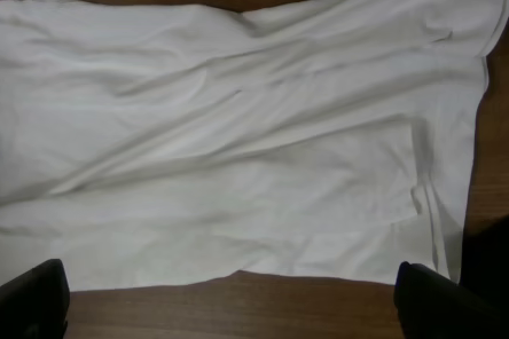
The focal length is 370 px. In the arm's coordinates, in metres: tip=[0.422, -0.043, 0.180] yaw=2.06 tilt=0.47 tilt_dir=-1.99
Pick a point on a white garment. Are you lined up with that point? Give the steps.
White garment: pixel (186, 143)
Spot straight below the gripper: (317, 175)
Offset right in the picture ~ -0.108 m
Offset up in the picture ~ 0.020 m
Picture right, in the arm's axes = (cos(yaw), sin(yaw)) = (cos(2.06), sin(2.06)) = (-0.470, 0.883)
Picture up, in the arm's axes = (-sin(yaw), cos(yaw)) = (-0.883, -0.470)
Move = offset right * picture right + offset up * picture up = -0.108 * (-0.470, 0.883) + 0.020 * (-0.883, -0.470) = (0.033, -0.105) m
Target = tip + move = (0.422, -0.043) + (0.033, -0.105) = (0.455, -0.148) m
Length of the move = sqrt(0.033**2 + (-0.105)**2) = 0.110 m
Lined up (within 0.02 m)? 0.110 >= 0.02, so no
